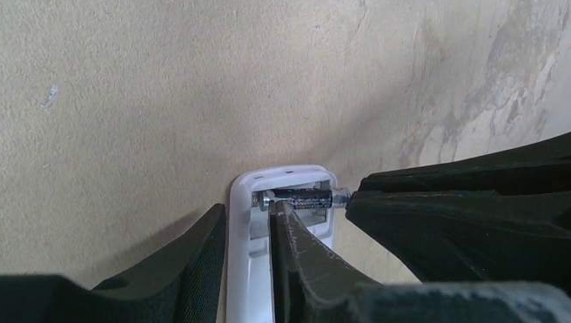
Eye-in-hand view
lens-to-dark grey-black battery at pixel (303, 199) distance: 16.9 centimeters
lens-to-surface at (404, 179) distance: 15.8 centimeters
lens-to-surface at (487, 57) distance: 27.8 centimeters
